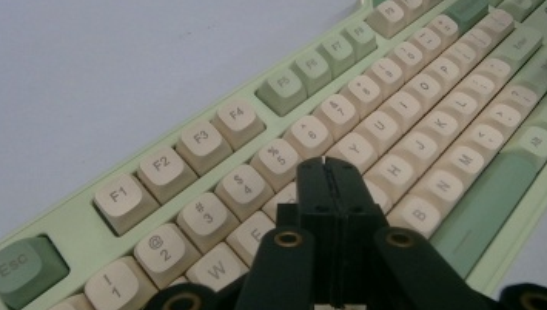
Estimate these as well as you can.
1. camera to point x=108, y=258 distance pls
Point x=108, y=258 sits about 12.3 cm away.
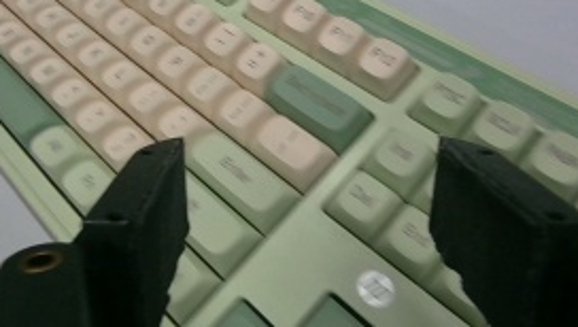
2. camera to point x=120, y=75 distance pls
Point x=120, y=75 sits about 18.2 cm away.
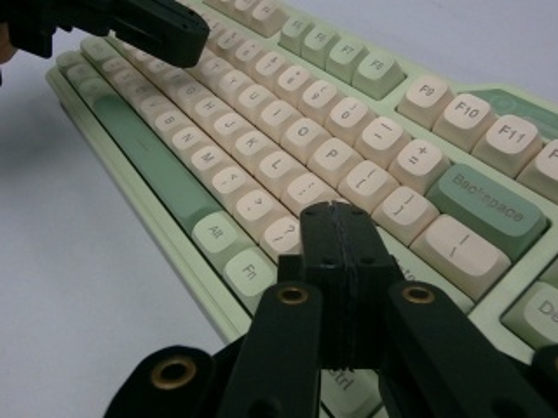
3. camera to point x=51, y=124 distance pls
Point x=51, y=124 sits about 26.7 cm away.
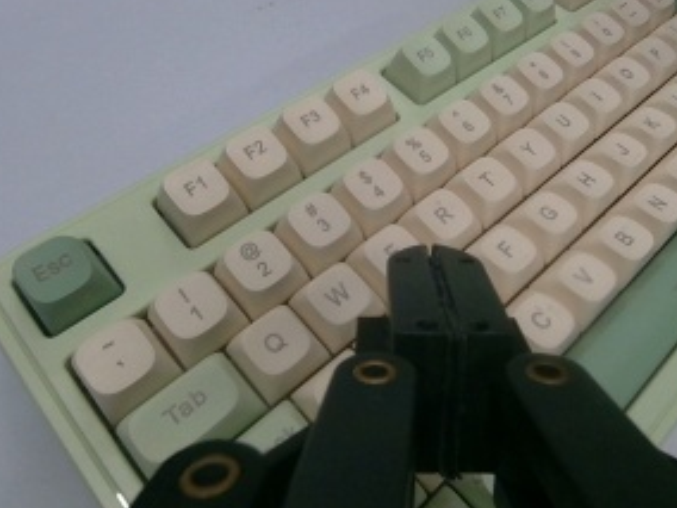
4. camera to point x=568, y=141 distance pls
Point x=568, y=141 sits about 15.6 cm away.
